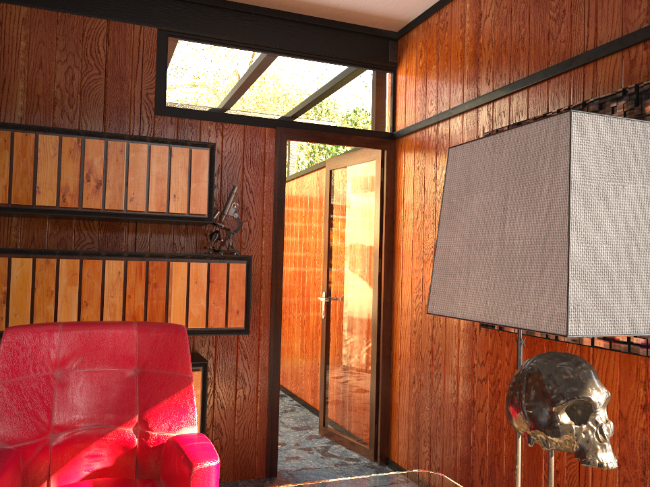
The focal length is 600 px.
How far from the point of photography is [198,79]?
3.20 meters

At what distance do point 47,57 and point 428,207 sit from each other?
206cm

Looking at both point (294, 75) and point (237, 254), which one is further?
point (294, 75)

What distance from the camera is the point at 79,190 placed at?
8.81 ft

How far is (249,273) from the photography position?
2952 millimetres

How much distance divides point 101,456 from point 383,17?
8.73ft

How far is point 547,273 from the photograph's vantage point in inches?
29.0

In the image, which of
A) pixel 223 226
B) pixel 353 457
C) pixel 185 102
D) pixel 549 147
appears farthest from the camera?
pixel 353 457

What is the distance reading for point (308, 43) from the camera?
3403 mm

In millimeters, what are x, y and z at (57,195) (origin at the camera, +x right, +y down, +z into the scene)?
(-1184, -215, 2654)

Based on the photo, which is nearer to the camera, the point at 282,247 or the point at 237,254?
the point at 237,254

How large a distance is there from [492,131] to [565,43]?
46 cm

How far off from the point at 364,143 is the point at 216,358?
4.87ft

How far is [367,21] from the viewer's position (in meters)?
3.44

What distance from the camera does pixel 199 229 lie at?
3.16 metres

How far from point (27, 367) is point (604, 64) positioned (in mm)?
2172

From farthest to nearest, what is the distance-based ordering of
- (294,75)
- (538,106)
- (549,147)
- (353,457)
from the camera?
1. (353,457)
2. (294,75)
3. (538,106)
4. (549,147)

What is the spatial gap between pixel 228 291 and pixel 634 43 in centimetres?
197

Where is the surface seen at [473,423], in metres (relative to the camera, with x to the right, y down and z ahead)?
(0.69, 0.83, 2.76)

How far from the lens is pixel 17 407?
1759 millimetres

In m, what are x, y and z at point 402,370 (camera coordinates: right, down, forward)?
(0.44, 0.73, 3.40)

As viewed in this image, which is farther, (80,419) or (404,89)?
(404,89)

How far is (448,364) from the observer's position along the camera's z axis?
9.74 feet
